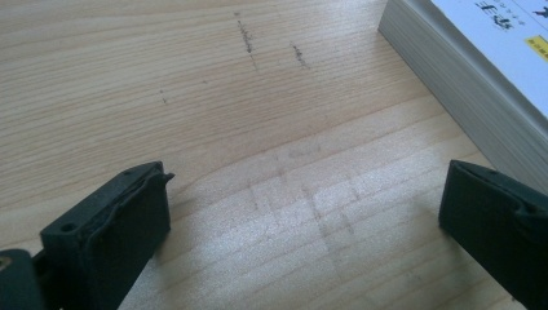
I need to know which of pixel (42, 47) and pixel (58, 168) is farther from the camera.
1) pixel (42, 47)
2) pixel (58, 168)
1
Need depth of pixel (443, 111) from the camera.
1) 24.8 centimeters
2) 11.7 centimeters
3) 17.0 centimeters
2
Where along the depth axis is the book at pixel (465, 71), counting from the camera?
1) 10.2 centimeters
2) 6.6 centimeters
1
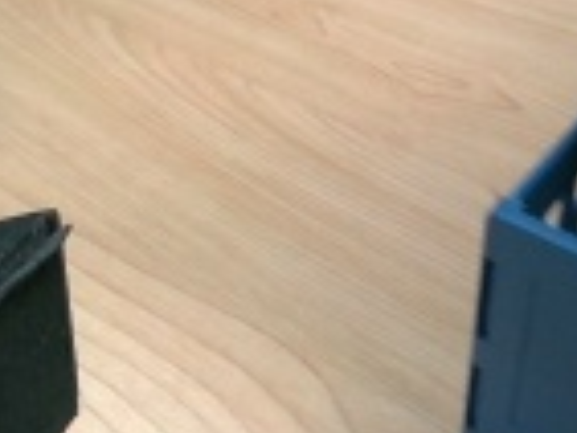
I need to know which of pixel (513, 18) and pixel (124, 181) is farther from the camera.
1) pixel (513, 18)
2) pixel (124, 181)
1
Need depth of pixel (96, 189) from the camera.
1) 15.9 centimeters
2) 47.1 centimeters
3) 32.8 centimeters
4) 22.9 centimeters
3
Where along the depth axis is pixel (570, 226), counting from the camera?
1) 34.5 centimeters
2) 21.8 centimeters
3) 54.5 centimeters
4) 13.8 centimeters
2
